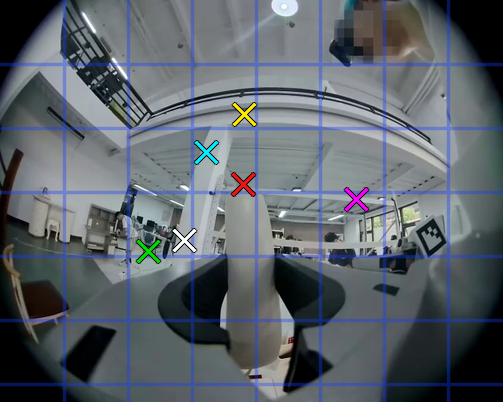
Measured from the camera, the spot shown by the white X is 2.9 feet away.
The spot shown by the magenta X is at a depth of 2.9 feet.
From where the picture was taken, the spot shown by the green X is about 12.3 feet away.
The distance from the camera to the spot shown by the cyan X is 3.8 feet.
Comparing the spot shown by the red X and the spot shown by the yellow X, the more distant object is the spot shown by the red X.
